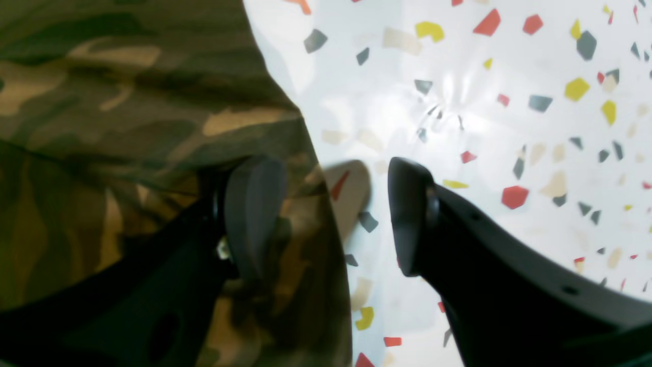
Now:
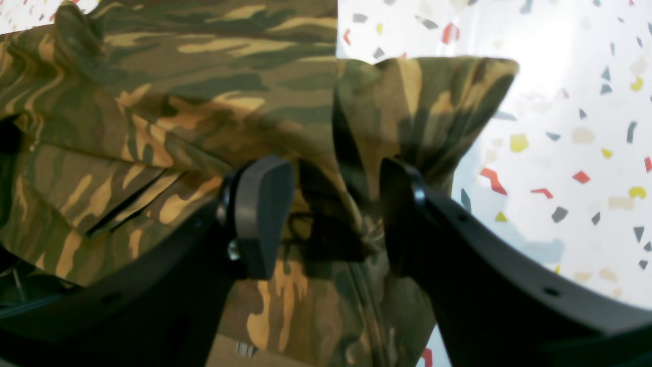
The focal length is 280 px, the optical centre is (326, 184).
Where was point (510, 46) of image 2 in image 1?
out of view
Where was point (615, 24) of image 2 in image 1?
out of view
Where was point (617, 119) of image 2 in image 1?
out of view
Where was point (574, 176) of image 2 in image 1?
out of view
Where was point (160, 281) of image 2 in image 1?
on the gripper
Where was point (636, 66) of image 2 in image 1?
out of view
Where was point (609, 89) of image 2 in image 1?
out of view
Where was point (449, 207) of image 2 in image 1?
on the gripper
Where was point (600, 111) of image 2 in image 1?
out of view
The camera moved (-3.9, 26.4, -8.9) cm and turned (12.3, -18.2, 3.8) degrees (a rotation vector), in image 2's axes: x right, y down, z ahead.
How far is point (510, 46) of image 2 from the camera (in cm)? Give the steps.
In image 1: out of view, so can't triangulate
Depth by eye ≈ 18.0 cm
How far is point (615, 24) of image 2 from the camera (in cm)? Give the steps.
In image 1: out of view, so can't triangulate
Depth by eye ≈ 17.1 cm
